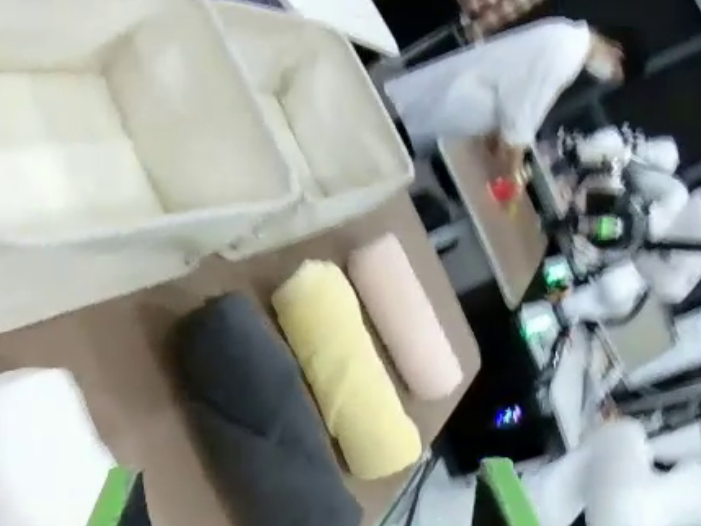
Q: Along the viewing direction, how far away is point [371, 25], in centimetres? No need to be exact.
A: 145 centimetres
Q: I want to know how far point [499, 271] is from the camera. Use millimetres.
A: 1885 millimetres
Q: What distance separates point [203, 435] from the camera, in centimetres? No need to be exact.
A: 43 centimetres
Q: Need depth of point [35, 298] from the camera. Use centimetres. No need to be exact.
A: 34 centimetres
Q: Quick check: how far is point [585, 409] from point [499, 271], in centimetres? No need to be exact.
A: 80 centimetres
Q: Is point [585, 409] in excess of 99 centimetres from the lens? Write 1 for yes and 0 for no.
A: 1
